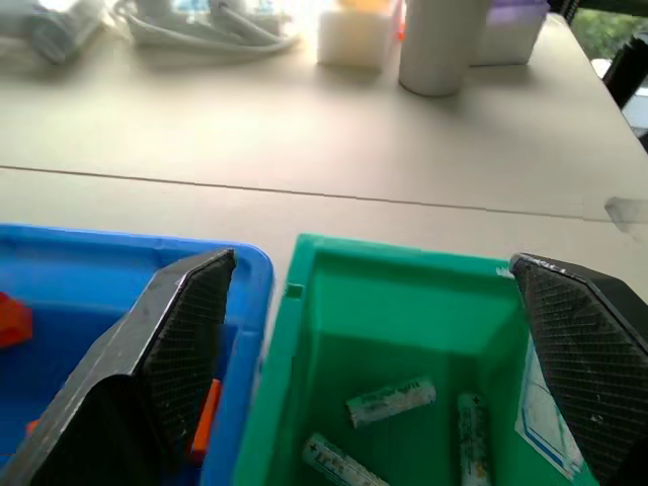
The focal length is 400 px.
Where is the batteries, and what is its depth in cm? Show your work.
Location: (392, 402)
Endpoints: (350, 415), (433, 386)
Span in pixels = √((433 - 350)² + (415 - 386)²) = 88 px
Physical span ≈ 5.0 cm
Depth = focal length · physical span / span in pixels = 400 · 5.0 / 88 = 22.7 cm
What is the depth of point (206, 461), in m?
0.151
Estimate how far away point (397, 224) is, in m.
0.299
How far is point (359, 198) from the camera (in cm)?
31.8
